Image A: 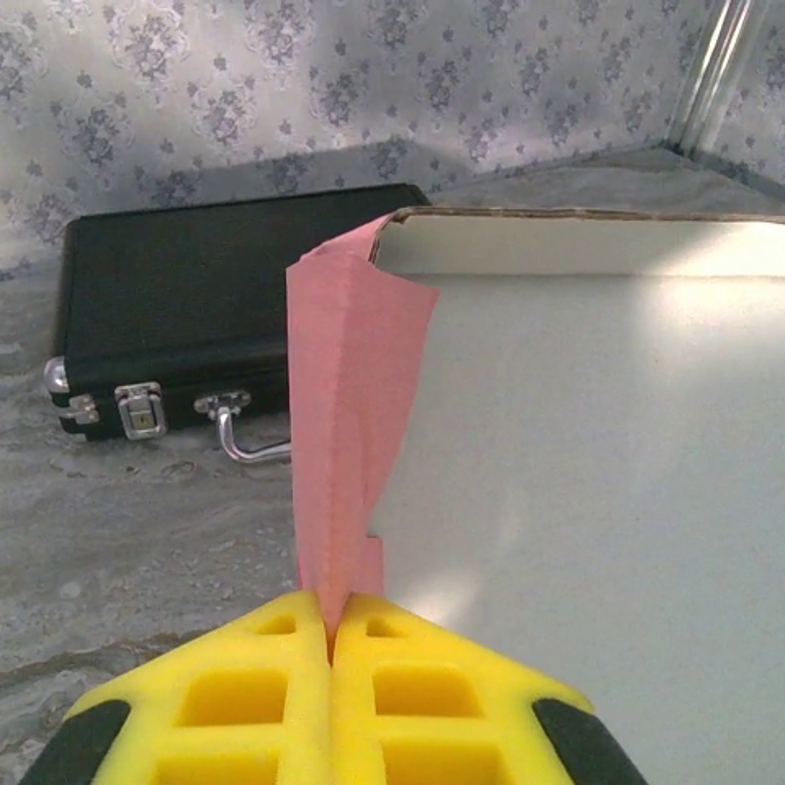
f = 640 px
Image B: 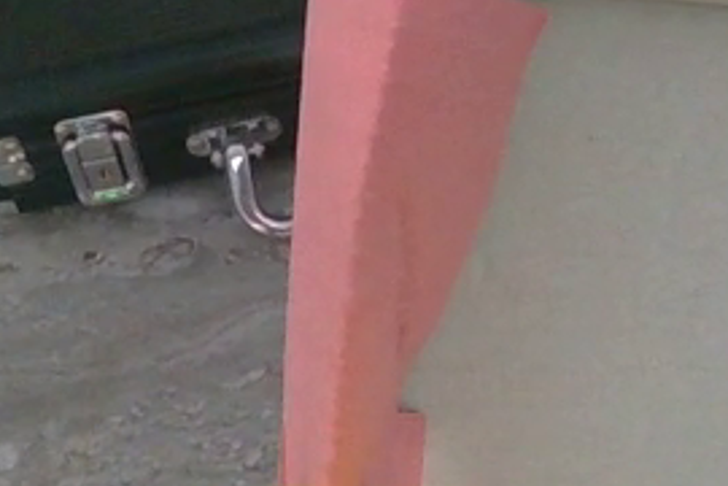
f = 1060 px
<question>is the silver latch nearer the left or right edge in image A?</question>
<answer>left</answer>
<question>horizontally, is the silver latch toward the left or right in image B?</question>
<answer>left</answer>
